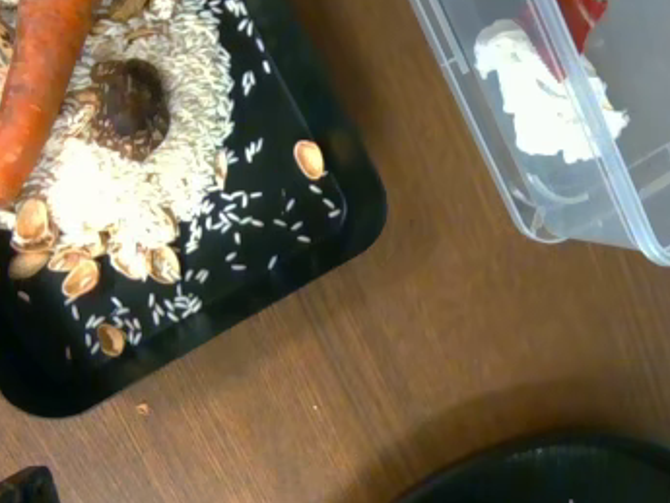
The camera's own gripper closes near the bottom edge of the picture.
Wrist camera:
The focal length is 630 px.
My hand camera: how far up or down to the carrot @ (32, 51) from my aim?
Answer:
Up: 4.2 centimetres
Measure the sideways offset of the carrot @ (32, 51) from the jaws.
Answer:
Left: 14.1 centimetres
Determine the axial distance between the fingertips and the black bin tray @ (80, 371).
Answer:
Approximately 17.8 centimetres
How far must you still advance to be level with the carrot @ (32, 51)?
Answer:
Approximately 20.3 centimetres
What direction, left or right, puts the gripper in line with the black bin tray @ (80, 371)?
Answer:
Left
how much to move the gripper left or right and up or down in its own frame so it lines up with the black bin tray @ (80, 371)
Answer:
Left: 13.9 centimetres; down: 10.1 centimetres
